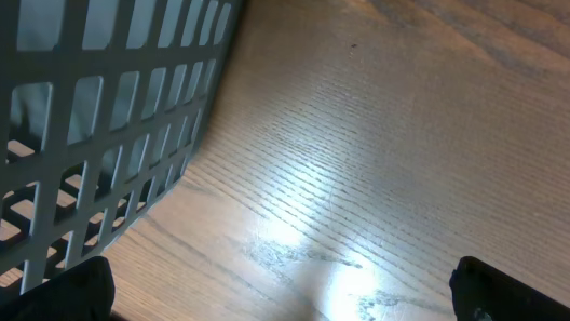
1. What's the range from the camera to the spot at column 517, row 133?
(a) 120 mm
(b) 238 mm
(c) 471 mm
(b) 238 mm
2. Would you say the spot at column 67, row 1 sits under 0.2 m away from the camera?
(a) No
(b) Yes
(b) Yes
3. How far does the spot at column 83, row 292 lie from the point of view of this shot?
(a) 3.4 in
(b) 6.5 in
(a) 3.4 in
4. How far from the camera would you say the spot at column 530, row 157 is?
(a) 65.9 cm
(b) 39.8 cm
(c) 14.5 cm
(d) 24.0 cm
(d) 24.0 cm
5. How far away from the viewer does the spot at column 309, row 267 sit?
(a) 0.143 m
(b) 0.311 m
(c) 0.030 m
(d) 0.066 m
(b) 0.311 m
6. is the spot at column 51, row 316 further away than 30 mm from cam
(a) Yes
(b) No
(a) Yes
